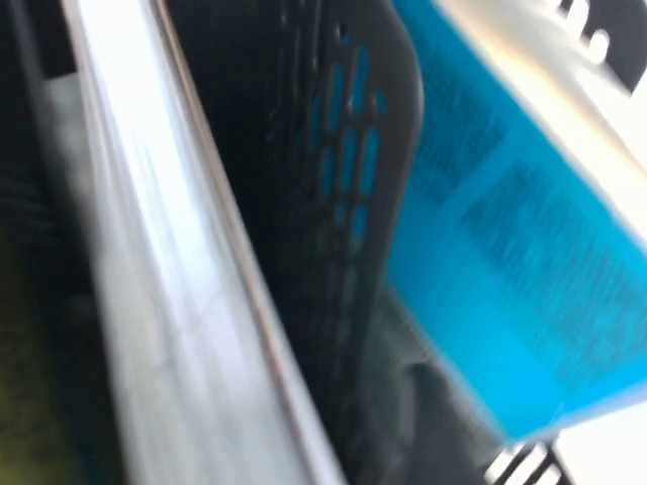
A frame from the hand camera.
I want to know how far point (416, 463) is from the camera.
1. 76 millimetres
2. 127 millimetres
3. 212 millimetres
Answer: 1. 76 millimetres
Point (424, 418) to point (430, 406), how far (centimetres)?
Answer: 0.4 centimetres
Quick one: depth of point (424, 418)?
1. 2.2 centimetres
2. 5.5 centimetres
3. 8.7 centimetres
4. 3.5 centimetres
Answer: 3. 8.7 centimetres
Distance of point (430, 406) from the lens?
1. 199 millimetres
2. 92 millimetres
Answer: 2. 92 millimetres
